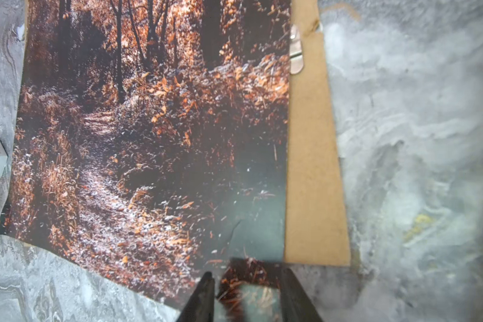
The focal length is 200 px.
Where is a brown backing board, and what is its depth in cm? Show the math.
Position in the image: (311, 167)
Edges: (317, 5), (317, 264)
Apparent span = 264 - 5 = 259 px
Real span ≈ 10.9 cm
Distance from the camera = focal length * real span / apparent span = 200 * 10.9 / 259 = 8.4 cm
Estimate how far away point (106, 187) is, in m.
0.153
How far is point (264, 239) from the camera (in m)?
0.099
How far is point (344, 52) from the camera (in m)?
0.089
